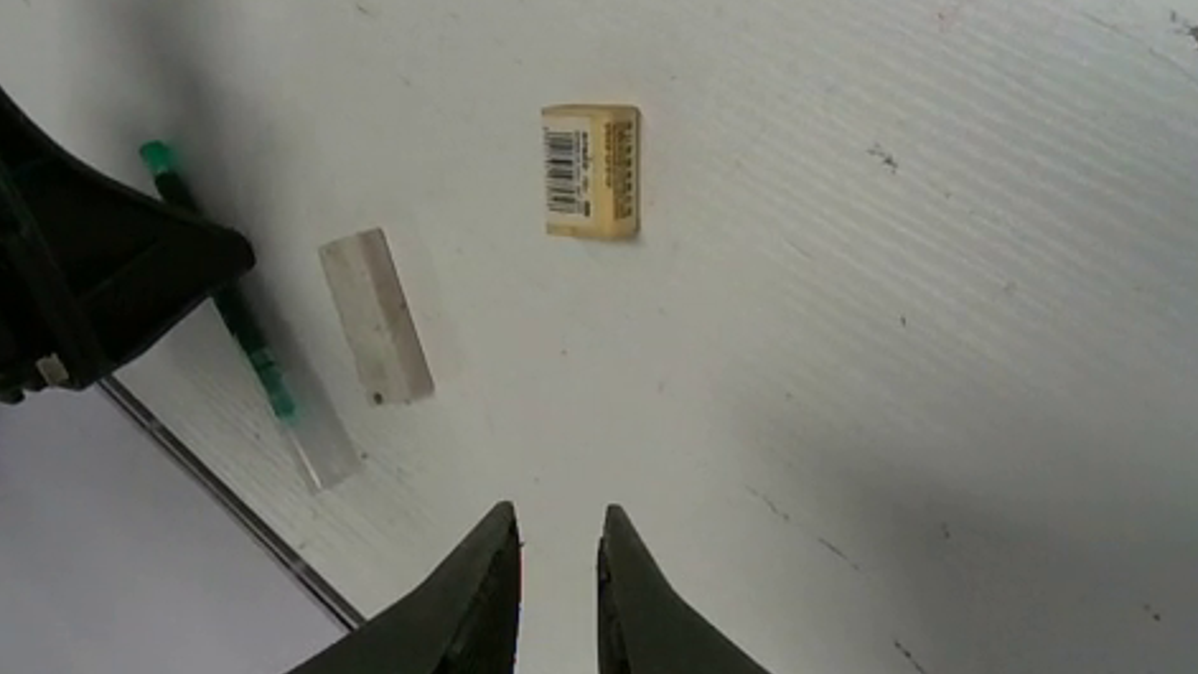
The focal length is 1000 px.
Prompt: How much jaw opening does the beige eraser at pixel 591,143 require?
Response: I'd put it at 2.4 cm.

